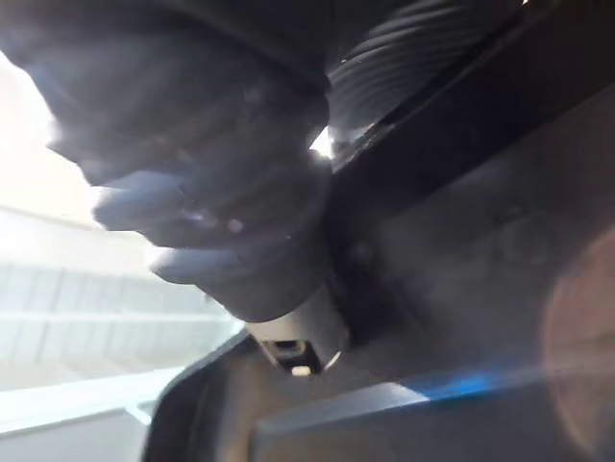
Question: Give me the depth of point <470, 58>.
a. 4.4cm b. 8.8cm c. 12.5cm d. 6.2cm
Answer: c.

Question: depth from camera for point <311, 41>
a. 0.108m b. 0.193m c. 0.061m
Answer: c.

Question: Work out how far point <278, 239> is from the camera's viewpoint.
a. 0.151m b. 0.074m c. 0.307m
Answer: b.

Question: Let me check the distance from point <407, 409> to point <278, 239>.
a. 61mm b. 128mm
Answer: b.

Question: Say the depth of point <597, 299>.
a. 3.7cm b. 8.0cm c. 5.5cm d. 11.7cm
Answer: d.

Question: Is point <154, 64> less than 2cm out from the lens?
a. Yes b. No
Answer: b.

